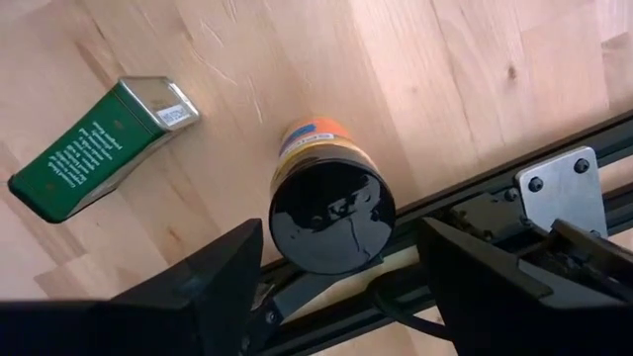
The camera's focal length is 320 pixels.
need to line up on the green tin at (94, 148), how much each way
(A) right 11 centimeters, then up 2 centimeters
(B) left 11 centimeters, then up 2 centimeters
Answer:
B
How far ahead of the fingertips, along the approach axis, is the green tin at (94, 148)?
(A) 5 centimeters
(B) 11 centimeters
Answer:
A
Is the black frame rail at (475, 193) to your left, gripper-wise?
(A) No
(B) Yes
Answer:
A
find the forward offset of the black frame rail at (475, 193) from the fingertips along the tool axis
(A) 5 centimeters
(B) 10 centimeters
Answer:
B
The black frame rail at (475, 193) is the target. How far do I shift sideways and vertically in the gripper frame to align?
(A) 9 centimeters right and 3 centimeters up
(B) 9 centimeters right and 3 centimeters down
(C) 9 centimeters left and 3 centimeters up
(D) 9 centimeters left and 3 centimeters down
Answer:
B
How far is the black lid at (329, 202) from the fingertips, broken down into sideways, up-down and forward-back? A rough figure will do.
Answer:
Left 1 centimeter, then up 1 centimeter, then forward 1 centimeter.
